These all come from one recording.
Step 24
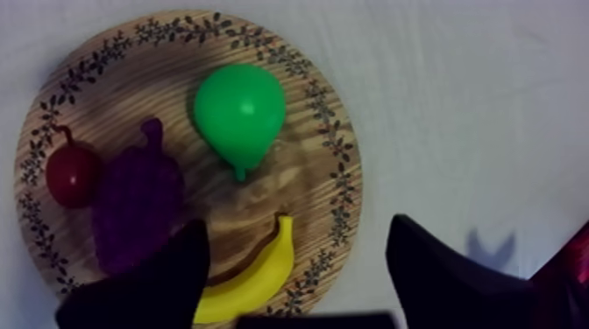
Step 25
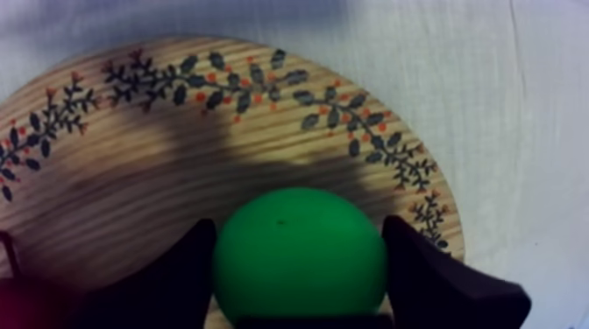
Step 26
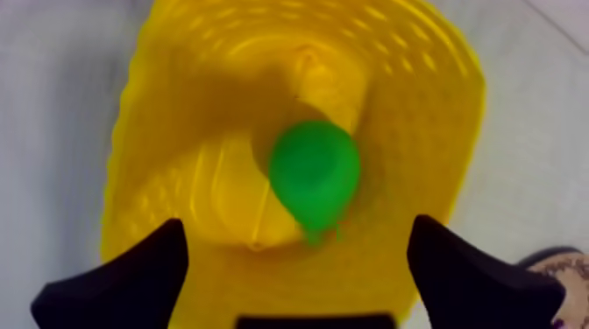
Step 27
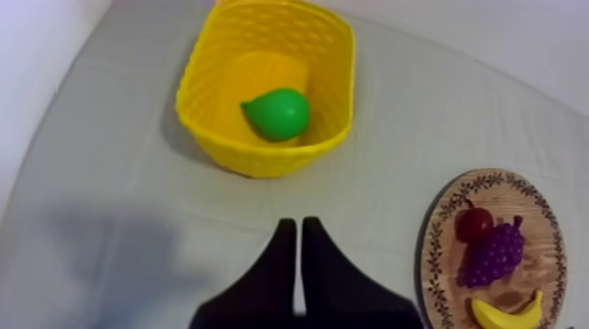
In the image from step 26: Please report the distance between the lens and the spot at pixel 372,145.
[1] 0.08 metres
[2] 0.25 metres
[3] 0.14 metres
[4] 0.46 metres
2
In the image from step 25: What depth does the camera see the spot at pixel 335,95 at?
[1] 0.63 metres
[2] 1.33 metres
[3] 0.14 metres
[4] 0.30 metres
3
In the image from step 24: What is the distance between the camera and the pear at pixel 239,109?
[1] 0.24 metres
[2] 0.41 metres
1
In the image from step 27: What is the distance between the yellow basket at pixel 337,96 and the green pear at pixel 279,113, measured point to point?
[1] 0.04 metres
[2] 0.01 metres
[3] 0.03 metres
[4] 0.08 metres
4
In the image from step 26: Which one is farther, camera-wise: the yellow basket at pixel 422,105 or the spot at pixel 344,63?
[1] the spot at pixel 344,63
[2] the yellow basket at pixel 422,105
1
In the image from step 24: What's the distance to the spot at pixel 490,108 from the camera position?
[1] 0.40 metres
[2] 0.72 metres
1
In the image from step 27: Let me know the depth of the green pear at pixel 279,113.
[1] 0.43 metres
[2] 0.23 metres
1
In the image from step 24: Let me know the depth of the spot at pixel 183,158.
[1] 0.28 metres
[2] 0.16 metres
1
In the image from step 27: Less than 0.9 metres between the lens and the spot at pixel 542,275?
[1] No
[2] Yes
2
